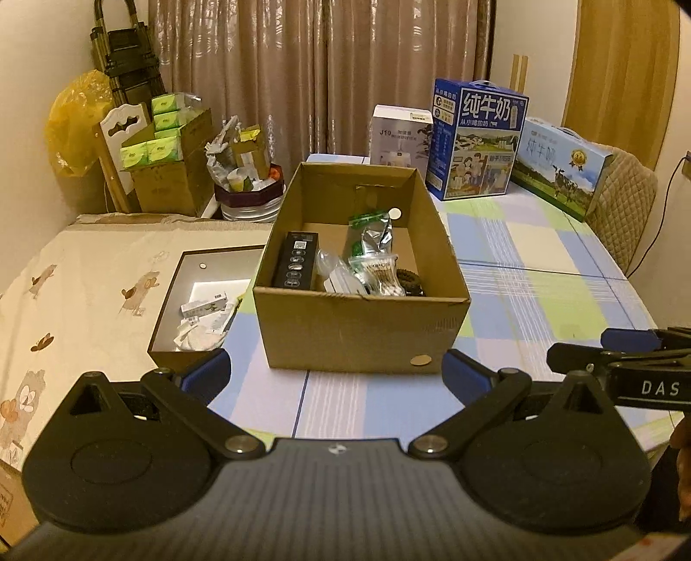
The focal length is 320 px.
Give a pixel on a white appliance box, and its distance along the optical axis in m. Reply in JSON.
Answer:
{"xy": [401, 133], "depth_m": 0.650}

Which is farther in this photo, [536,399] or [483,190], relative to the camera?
[483,190]

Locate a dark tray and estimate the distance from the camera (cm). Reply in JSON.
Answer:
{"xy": [188, 275], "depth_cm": 83.2}

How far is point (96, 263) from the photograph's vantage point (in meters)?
0.953

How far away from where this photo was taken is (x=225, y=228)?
1.103 meters

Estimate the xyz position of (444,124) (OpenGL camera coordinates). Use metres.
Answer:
(0.234, 0.326, -0.625)

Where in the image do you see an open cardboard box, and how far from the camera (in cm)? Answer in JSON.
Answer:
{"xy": [367, 332], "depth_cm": 32.2}

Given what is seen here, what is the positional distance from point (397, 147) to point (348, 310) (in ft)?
1.646

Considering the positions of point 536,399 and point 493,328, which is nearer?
point 536,399

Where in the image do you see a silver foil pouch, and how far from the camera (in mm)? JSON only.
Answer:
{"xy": [373, 240], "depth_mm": 535}

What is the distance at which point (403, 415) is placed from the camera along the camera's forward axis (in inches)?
13.14

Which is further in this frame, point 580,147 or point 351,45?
point 351,45

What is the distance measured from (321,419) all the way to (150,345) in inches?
17.86

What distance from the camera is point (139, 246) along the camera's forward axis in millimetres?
1029

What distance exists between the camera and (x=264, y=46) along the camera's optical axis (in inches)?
53.45

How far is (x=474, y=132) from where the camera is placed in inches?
24.25

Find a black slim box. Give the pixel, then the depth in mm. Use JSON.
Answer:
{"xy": [296, 258], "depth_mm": 412}

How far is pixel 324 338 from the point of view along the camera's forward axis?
332 mm

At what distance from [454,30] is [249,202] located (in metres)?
1.311

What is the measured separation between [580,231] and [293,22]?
1596 millimetres

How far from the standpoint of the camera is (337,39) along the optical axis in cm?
129.9

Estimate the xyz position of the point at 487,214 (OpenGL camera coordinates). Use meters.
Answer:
(0.351, 0.139, -0.686)
